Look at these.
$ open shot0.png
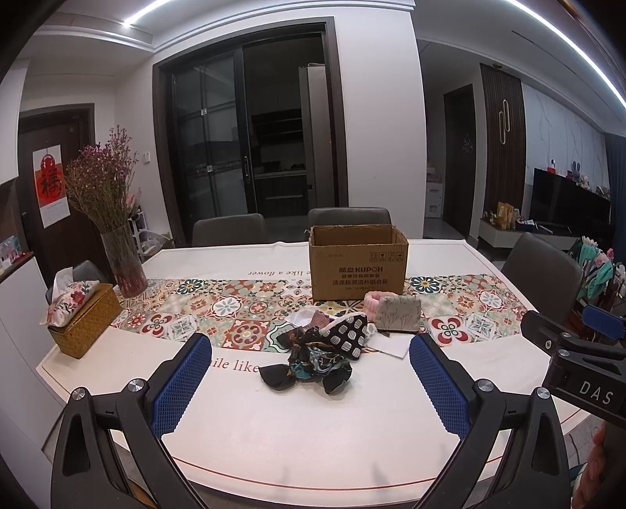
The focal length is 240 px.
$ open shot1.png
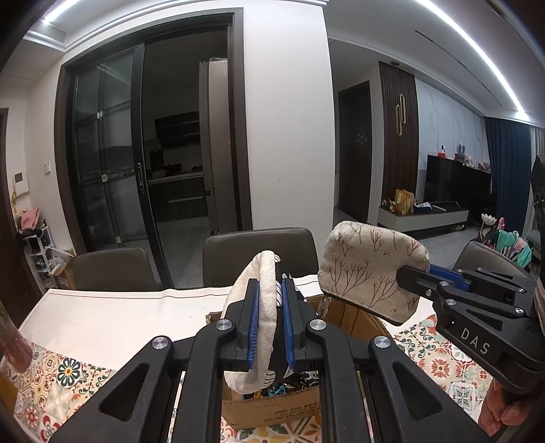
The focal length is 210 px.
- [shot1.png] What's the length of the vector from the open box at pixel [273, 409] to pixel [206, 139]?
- About 1.556 metres, straight-line.
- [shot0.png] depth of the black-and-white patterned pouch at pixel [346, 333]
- Approximately 0.427 metres.
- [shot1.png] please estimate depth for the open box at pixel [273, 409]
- 0.179 metres from the camera.
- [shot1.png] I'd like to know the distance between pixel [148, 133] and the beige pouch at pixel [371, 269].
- About 3.722 metres, straight-line.
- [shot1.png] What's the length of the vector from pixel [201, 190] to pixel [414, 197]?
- It's about 3.200 metres.
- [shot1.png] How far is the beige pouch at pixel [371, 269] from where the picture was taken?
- Roughly 0.159 metres from the viewpoint.
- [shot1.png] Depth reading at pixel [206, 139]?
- About 1.375 metres from the camera.
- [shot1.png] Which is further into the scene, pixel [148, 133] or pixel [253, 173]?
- Looks like pixel [148, 133].
